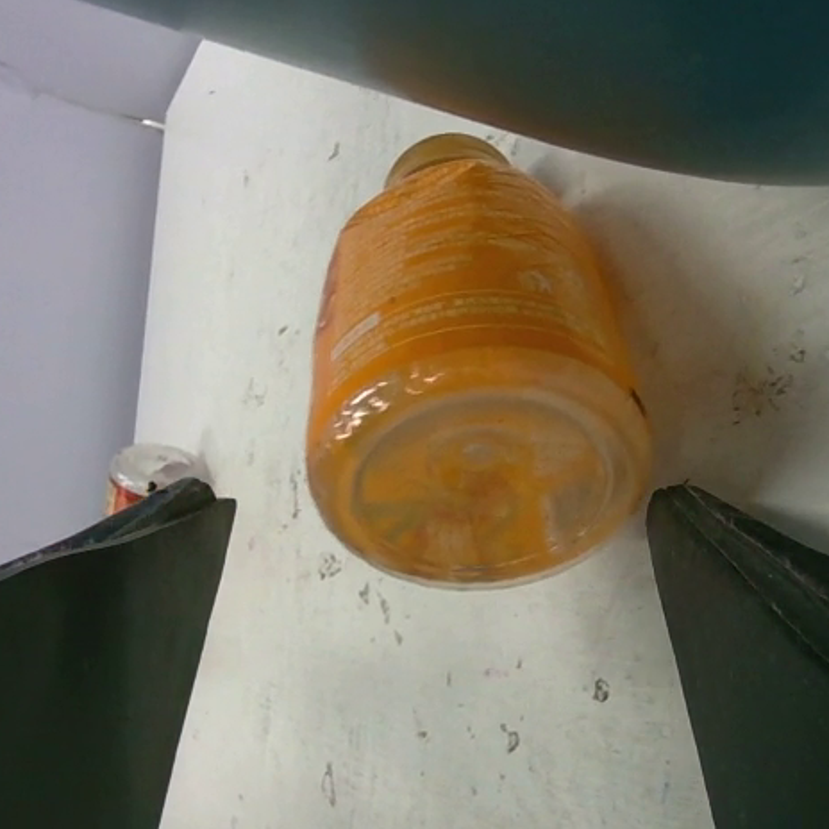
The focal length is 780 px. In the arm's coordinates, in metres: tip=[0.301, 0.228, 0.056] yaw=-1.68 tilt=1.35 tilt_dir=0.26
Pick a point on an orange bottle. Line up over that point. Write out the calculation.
Orange bottle: at (477, 427)
Where the gripper would land: (437, 494)
Offset right in the picture ≈ 0.023 m
Offset up in the picture ≈ 0.008 m
Picture right, in the arm's axes = (cos(yaw), sin(yaw)) = (cos(-1.68), sin(-1.68)) = (-0.109, -0.994)
Picture up, in the arm's axes = (-sin(yaw), cos(yaw)) = (0.994, -0.109)
Move = offset right × picture right + offset up × picture up = 0.023 × (-0.109, -0.994) + 0.008 × (0.994, -0.109) = (0.005, -0.024) m
Goal = tip + move = (0.301, 0.228) + (0.005, -0.024) = (0.306, 0.204) m
Distance to move = √(0.005² + (-0.024)²) = 0.025 m
Already lined up (within 0.02 m)? 0.025 ≥ 0.02, so no
